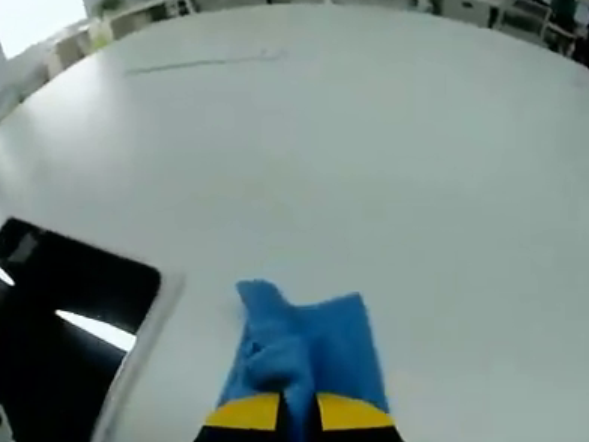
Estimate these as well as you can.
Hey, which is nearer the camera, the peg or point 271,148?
I don't see the peg anywhere in the frame.
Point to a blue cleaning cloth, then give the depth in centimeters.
304,343, 10.8 centimeters
